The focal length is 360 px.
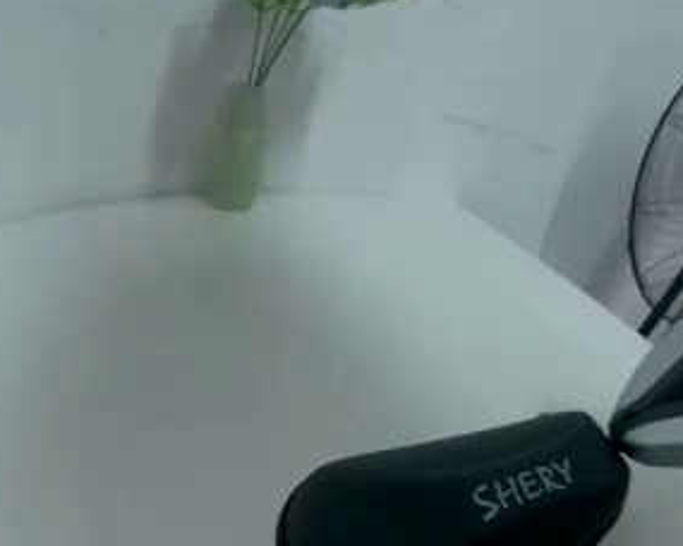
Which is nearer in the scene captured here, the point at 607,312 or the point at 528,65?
the point at 607,312

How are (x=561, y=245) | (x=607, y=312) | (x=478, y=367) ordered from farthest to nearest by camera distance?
(x=561, y=245), (x=607, y=312), (x=478, y=367)

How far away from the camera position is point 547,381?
0.23 metres

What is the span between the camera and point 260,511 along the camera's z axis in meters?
0.14

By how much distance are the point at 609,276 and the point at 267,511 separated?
1269mm

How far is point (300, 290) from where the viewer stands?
29.6 centimetres

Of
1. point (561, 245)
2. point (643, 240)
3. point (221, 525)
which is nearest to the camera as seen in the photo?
point (221, 525)

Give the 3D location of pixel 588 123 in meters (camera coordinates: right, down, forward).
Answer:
(0.469, -0.345, 0.646)

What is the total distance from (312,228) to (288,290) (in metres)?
0.13

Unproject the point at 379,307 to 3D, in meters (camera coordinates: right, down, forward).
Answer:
(0.029, 0.027, 0.290)

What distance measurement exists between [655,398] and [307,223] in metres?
0.36

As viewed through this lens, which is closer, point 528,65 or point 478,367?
point 478,367

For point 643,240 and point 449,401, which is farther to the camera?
point 643,240

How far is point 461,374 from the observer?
0.754 ft

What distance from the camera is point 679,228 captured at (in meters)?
0.64

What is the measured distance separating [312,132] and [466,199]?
0.950ft

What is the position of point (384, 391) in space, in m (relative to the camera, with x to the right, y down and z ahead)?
(0.023, 0.069, 0.208)

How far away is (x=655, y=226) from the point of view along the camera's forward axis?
0.61 m

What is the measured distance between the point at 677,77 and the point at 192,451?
1.18m

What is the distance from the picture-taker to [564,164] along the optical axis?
676mm

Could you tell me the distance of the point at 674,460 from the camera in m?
0.09

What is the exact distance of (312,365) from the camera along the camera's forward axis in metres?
0.22

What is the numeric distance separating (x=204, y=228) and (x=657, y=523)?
1.448 feet
